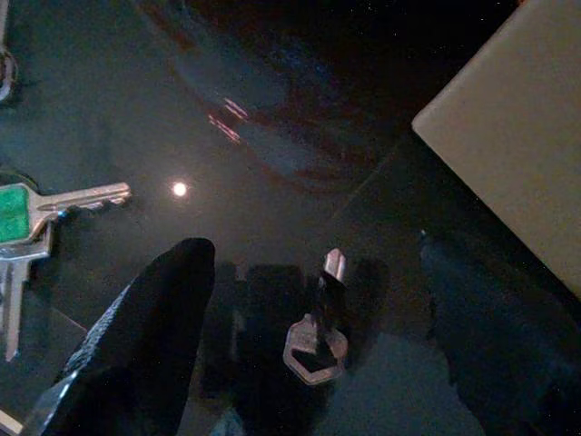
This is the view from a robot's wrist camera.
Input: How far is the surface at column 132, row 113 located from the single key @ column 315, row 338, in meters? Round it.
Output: Roughly 0.10 meters in a straight line.
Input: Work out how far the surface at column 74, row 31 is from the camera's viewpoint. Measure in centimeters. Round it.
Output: I'd say 14 centimeters.
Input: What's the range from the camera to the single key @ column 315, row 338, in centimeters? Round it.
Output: Estimated at 12 centimeters.
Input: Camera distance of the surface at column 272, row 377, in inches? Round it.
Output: About 5 inches.
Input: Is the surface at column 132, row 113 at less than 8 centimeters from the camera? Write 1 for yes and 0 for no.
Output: 0
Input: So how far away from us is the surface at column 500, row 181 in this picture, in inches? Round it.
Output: I'd say 4 inches.
